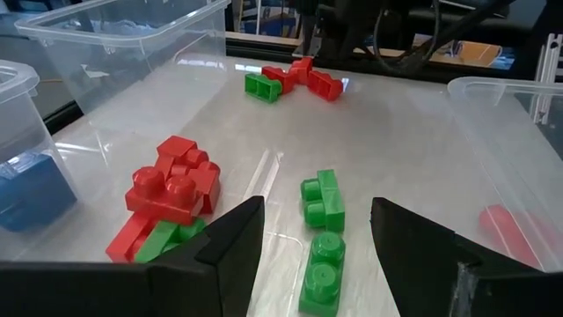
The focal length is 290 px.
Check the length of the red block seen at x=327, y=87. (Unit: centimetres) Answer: 6.8 cm
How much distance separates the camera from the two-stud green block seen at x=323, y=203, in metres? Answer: 0.295 m
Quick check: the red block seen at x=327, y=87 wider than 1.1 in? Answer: yep
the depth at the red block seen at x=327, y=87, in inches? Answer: 20.1 in
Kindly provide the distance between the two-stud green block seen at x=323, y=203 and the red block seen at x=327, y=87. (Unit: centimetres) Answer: 28.1 cm
